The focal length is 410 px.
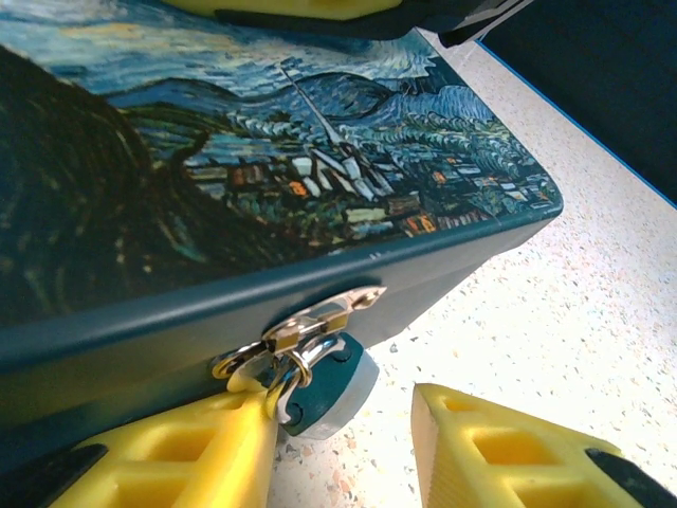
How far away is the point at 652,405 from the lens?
0.208m

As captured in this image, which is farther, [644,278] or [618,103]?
[618,103]

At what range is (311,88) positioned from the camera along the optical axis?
0.083 m

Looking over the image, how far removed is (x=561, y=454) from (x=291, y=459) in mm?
72

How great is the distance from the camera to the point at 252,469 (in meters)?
0.071

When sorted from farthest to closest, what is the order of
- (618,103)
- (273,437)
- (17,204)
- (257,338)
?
1. (618,103)
2. (273,437)
3. (257,338)
4. (17,204)

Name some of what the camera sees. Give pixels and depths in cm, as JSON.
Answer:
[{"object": "padlock", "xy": [336, 389], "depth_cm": 8.3}, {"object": "brass hasp", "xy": [334, 309], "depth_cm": 7.0}, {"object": "blue-and-yellow painted tin", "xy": [264, 158], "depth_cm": 6.7}]

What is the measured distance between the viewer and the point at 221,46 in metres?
0.076

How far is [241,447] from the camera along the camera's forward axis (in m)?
0.065

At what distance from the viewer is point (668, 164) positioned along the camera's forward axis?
20.92 inches

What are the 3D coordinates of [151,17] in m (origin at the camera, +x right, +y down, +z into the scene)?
(-0.033, -0.041, 0.071)

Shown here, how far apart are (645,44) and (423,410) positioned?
60.7cm

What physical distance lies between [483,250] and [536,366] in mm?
117

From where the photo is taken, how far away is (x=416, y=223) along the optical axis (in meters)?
0.076

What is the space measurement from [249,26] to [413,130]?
40 mm

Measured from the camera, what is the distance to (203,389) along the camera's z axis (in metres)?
0.081

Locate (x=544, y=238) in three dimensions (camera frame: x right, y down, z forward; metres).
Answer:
(0.135, -0.010, 0.268)

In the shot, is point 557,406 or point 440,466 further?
point 557,406
